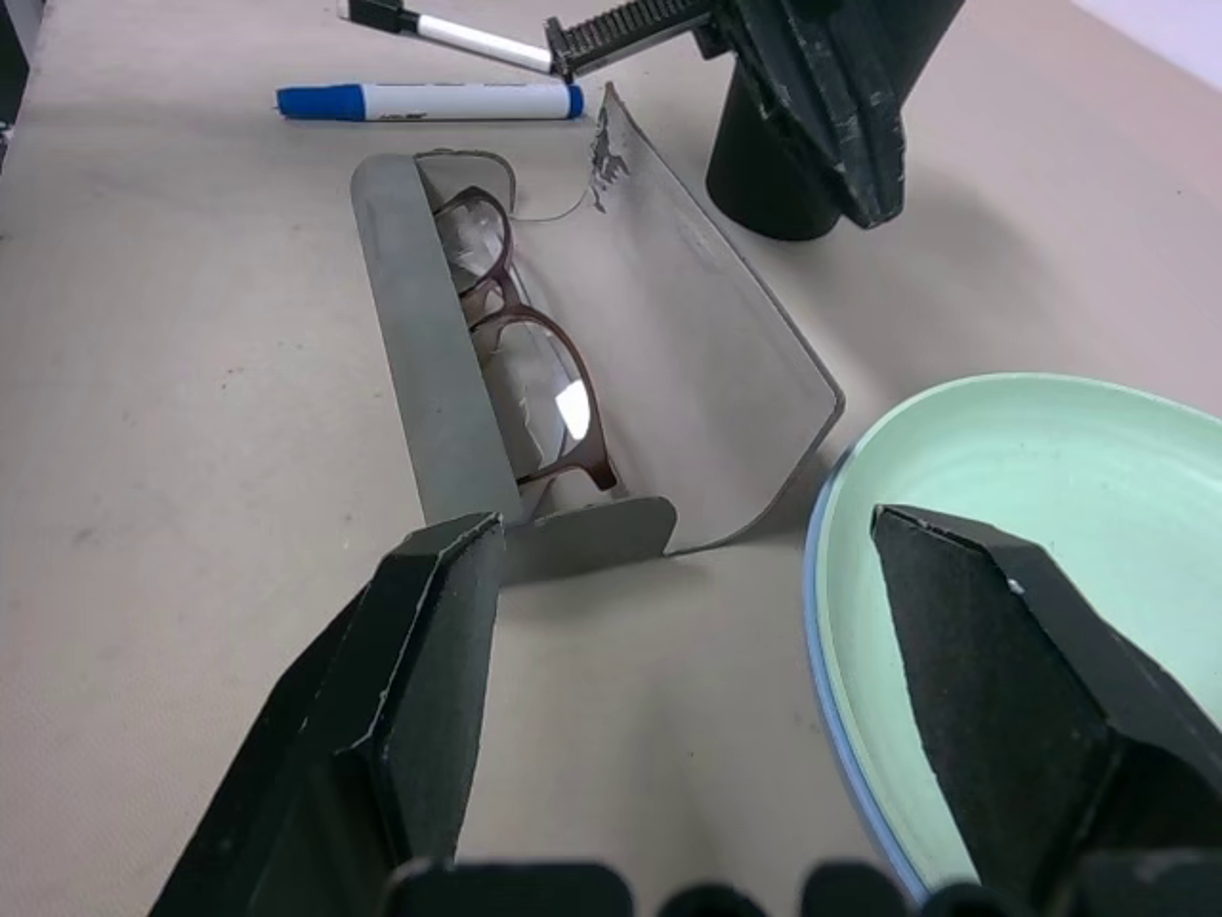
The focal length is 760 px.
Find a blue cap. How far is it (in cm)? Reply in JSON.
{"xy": [302, 104], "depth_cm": 28.8}
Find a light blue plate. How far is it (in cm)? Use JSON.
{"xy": [1100, 472], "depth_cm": 22.5}
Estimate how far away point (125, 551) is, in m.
0.17
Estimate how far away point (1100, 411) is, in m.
0.22
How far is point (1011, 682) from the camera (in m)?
0.07
